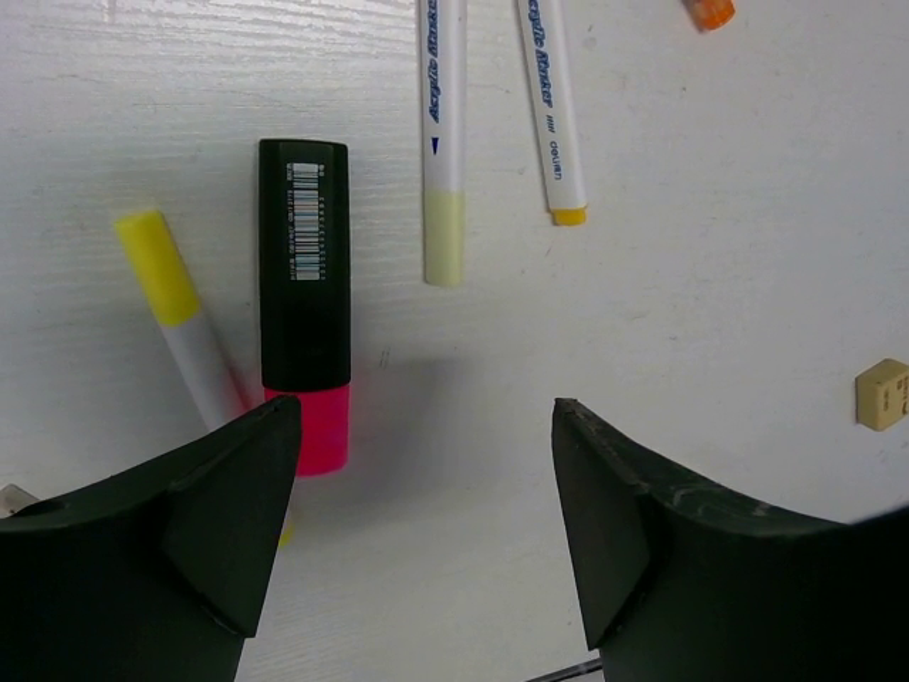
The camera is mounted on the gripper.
The gap from the gripper tips to the pink-black marker at (304, 205) is around 6.5 centimetres.
